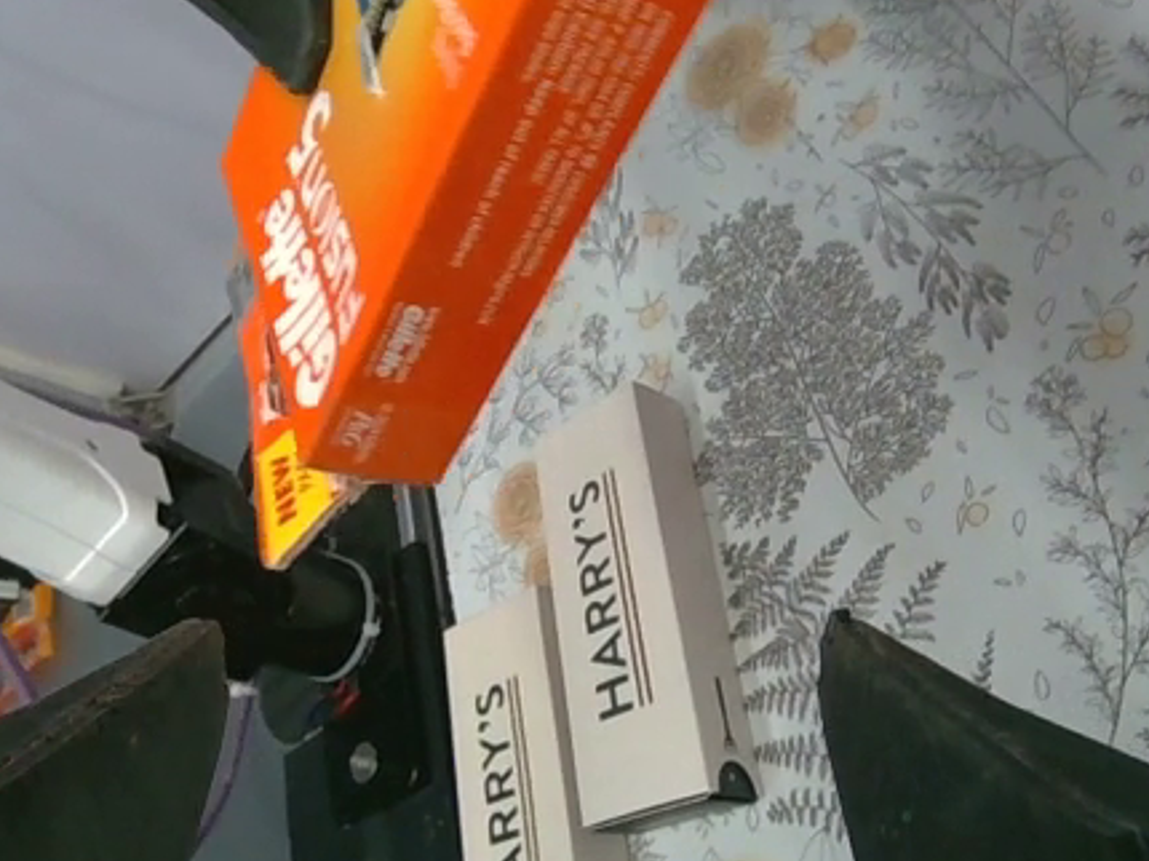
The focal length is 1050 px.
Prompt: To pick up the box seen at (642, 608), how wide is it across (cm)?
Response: Close to 6.4 centimeters.

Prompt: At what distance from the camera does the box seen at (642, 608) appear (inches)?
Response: Close to 15.2 inches.

